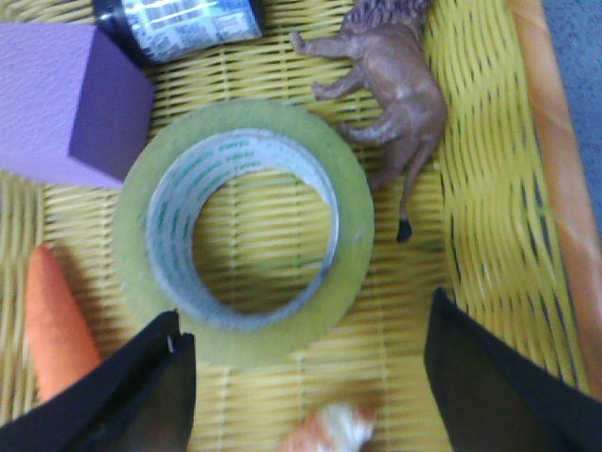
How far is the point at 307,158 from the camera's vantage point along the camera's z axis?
0.197 meters

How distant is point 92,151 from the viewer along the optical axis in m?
0.210

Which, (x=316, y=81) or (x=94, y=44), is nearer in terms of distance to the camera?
(x=94, y=44)

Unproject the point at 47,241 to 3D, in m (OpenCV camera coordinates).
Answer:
(-0.136, 0.014, 0.253)

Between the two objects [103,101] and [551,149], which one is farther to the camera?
[103,101]

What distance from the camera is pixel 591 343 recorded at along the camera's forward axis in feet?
0.515

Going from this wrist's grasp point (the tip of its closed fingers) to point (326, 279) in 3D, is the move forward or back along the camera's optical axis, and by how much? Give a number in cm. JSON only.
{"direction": "forward", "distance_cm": 6.8}

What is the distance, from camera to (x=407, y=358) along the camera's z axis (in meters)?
0.222

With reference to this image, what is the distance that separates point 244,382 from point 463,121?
0.164m

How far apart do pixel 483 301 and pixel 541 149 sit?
0.071 metres

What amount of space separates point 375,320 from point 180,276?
9.6 centimetres

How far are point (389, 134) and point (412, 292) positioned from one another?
0.256 ft

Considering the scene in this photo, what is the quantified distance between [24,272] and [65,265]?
20 millimetres

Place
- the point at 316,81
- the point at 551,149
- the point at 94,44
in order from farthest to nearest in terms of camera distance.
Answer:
the point at 316,81
the point at 94,44
the point at 551,149

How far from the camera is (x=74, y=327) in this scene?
0.222 m

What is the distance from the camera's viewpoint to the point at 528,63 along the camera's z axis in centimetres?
18.4

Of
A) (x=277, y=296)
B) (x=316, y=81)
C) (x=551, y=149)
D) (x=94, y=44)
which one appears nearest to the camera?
(x=551, y=149)

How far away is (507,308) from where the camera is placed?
19.4 cm

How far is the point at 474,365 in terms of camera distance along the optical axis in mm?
87

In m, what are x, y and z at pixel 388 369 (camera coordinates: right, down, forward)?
(0.043, 0.074, 0.222)

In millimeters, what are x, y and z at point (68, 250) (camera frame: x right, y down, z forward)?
(-124, 19, 252)

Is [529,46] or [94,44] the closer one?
[529,46]

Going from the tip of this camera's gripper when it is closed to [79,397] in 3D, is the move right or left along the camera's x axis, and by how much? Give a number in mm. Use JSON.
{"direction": "left", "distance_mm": 39}

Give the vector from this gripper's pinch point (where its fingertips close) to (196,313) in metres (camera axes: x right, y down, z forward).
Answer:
(-0.044, 0.008, 0.071)

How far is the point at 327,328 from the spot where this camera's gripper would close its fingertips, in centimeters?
6.7

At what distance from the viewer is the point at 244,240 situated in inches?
9.57

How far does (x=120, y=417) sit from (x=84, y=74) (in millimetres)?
168
